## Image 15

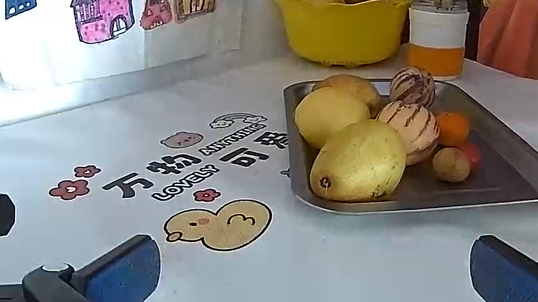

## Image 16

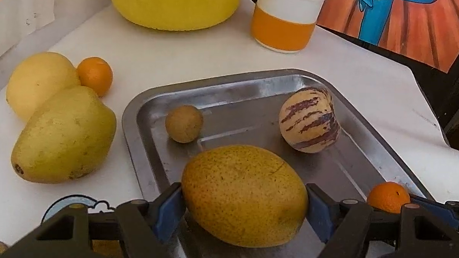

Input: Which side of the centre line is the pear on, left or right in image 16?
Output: Left.
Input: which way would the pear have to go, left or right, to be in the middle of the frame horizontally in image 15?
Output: Left.
